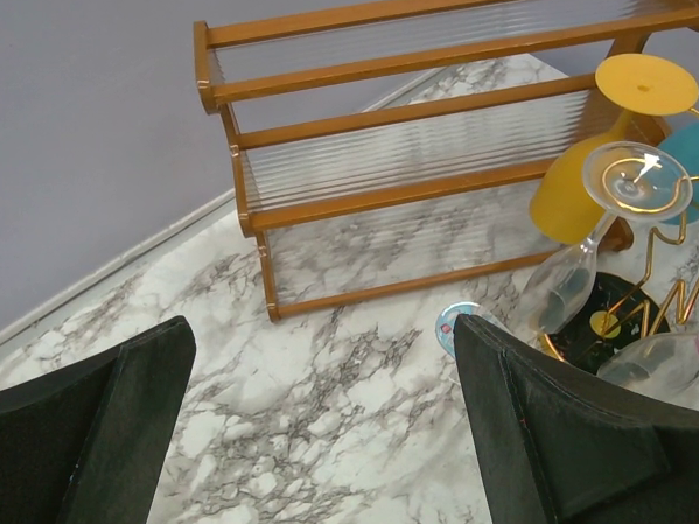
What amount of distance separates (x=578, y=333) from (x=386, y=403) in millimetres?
249

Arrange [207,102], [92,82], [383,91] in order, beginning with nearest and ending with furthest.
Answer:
[207,102], [92,82], [383,91]

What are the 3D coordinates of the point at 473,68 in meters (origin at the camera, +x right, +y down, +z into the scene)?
(0.229, -0.359, 0.851)

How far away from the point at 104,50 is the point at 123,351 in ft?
1.593

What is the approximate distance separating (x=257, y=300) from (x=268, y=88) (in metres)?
0.303

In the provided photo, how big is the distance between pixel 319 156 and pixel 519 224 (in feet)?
1.027

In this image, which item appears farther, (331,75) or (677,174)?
(331,75)

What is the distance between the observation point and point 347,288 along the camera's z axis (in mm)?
620

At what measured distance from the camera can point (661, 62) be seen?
372mm

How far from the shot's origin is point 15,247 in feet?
1.803

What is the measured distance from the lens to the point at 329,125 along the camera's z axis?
557 mm

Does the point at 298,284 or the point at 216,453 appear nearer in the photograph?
the point at 216,453

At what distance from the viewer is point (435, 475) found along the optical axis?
496 mm

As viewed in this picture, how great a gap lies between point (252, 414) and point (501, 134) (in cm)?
44.9

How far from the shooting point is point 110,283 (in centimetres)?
64.0

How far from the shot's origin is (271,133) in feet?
1.814

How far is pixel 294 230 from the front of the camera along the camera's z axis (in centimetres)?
67.3

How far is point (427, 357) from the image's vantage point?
56.6 cm

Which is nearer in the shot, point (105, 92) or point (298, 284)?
point (105, 92)

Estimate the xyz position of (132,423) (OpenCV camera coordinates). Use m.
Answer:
(-0.050, 0.037, 0.104)

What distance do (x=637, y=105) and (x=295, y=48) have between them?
299 mm

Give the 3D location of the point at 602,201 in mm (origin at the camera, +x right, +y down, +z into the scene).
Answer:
(168, -40, 303)

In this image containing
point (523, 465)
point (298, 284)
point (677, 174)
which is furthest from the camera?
point (298, 284)
